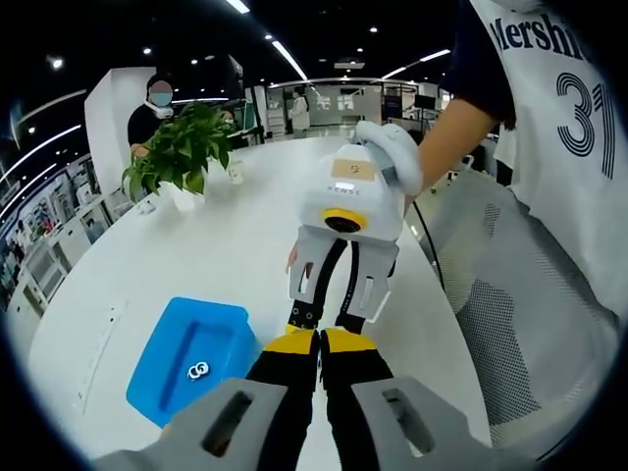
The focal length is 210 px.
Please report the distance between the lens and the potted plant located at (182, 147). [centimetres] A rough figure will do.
Around 41 centimetres.
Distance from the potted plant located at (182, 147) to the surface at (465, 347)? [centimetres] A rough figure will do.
roughly 68 centimetres
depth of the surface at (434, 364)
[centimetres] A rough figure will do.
It's roughly 17 centimetres from the lens.
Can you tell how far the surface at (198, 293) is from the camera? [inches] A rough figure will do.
12 inches, roughly.
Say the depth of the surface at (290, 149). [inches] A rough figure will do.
47 inches from the camera.
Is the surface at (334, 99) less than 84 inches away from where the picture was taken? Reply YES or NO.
NO.
